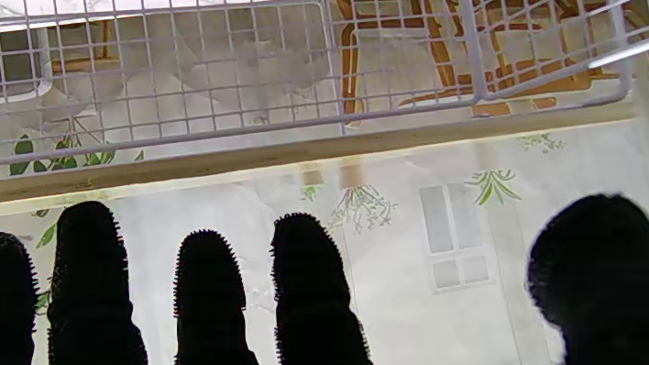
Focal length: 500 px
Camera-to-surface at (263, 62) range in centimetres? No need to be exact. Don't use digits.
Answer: seventy-four centimetres
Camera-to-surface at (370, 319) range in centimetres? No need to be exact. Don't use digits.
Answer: seventy-two centimetres
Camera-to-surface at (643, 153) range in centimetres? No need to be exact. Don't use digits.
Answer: ninety-one centimetres
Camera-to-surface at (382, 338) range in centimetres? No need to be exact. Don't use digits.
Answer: seventy-two centimetres
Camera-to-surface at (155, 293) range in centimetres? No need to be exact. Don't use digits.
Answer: sixty-five centimetres
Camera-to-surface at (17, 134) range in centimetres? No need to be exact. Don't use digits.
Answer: sixty-two centimetres
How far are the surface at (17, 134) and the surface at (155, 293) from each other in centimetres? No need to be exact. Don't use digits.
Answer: twenty-nine centimetres
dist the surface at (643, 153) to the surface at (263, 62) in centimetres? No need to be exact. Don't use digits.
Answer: sixty-three centimetres
